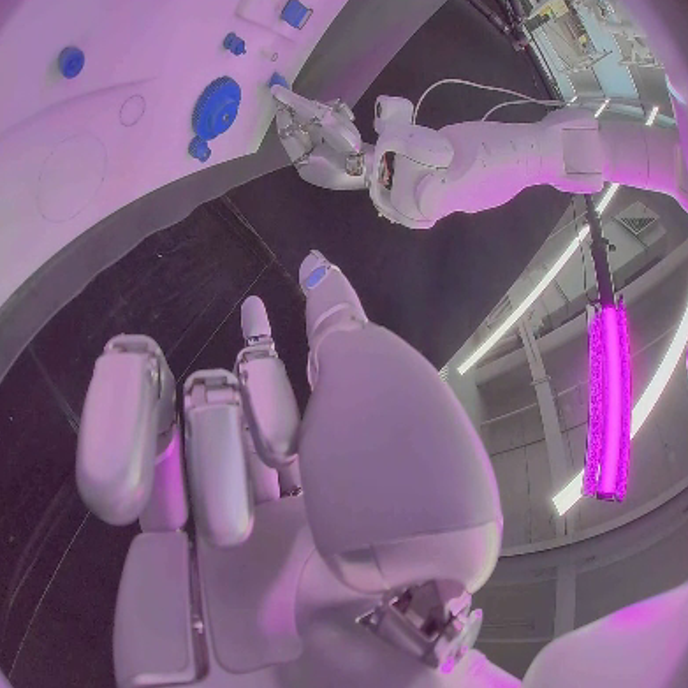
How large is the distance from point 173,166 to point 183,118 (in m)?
0.053

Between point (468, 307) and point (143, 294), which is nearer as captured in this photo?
point (143, 294)

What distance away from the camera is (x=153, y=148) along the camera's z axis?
0.495 feet

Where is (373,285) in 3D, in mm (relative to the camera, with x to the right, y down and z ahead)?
(145, -222, 1127)

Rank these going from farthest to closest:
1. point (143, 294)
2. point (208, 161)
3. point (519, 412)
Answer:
point (519, 412) > point (143, 294) > point (208, 161)

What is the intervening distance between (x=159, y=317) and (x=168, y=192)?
1.958ft

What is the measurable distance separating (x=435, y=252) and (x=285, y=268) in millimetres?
713

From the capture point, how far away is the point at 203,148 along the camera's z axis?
0.201 m

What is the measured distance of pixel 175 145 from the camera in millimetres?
174

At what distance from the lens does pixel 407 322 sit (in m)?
1.216

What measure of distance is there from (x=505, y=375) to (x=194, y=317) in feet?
10.962

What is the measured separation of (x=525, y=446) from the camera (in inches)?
87.24

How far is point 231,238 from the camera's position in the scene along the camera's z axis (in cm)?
89.9

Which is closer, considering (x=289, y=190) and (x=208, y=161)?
(x=208, y=161)

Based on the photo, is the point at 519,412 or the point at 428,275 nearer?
the point at 428,275

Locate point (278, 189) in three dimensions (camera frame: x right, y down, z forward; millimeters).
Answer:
(-268, -536, 916)

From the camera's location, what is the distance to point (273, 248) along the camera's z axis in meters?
1.024

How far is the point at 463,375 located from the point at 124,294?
296.1 centimetres

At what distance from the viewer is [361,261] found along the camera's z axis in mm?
1078

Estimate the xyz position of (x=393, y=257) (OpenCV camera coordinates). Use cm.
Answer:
(23.2, -32.1, 107.7)

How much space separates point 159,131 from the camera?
0.142m

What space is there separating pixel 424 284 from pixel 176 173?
3.623 ft

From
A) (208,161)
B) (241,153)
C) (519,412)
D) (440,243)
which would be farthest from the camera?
(519,412)
